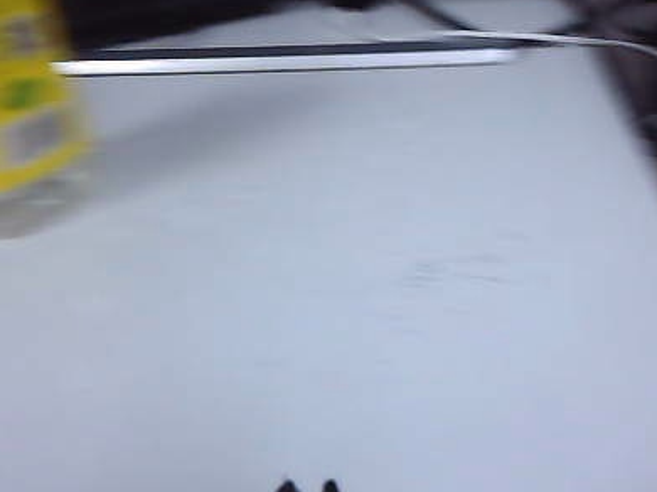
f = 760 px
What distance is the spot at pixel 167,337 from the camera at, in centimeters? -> Estimated at 27.1 centimeters.
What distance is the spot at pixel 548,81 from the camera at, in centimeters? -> Estimated at 39.5 centimeters.
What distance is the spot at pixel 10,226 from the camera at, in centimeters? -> Estimated at 34.3 centimeters.
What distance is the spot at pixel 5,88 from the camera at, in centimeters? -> Estimated at 30.5 centimeters.
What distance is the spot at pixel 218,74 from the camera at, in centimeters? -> Estimated at 45.1 centimeters.
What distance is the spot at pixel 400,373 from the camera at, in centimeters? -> Estimated at 24.2 centimeters.
